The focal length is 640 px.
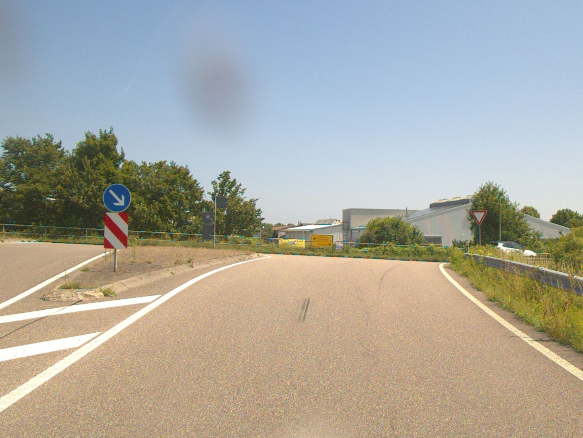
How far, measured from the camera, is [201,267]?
1811 cm

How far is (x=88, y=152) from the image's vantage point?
54.2 m

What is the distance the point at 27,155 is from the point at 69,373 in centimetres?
5267

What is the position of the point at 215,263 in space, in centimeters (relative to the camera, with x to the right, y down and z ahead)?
(-237, 132, 2022)

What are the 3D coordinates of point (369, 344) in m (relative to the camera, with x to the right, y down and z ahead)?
(0.95, 1.45, 7.77)

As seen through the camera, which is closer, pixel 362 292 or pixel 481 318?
pixel 481 318

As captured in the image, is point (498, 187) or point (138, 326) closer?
point (138, 326)

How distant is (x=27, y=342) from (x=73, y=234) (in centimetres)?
4663

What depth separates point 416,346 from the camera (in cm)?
775

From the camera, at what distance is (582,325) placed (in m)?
8.28

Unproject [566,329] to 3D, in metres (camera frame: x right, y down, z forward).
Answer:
(3.87, 1.48, 8.81)

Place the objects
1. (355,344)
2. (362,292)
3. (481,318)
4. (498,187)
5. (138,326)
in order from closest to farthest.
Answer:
(355,344), (138,326), (481,318), (362,292), (498,187)

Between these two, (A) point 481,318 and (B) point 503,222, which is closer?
(A) point 481,318

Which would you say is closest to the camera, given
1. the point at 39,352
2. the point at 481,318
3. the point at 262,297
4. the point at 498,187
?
the point at 39,352

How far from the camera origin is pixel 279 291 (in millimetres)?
12931

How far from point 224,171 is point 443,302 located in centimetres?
4494

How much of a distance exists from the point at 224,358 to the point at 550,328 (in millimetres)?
5060

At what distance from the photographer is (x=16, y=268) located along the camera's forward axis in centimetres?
1663

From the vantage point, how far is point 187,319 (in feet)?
30.9

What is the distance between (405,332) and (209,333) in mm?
2641

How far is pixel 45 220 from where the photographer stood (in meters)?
55.0

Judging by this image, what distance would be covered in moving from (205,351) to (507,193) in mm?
53730

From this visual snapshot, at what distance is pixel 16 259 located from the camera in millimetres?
19655
